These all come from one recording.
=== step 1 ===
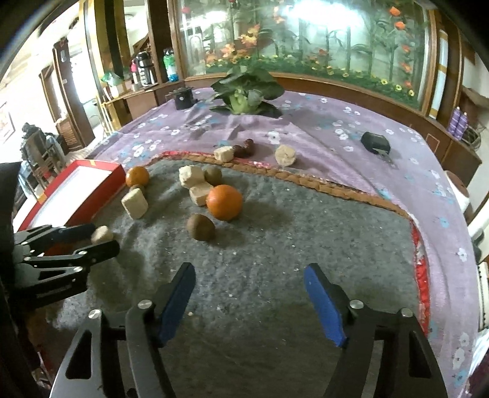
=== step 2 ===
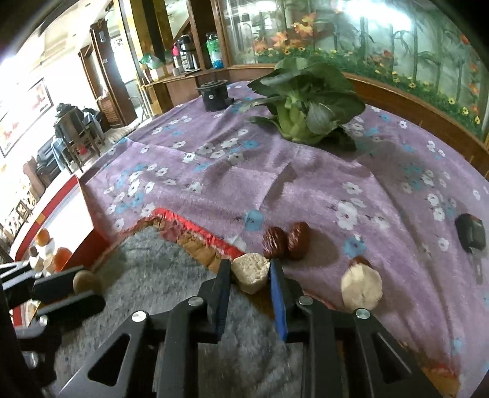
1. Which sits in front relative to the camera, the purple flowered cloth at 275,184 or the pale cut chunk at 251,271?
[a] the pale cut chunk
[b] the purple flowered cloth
a
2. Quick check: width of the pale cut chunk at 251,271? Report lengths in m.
0.024 m
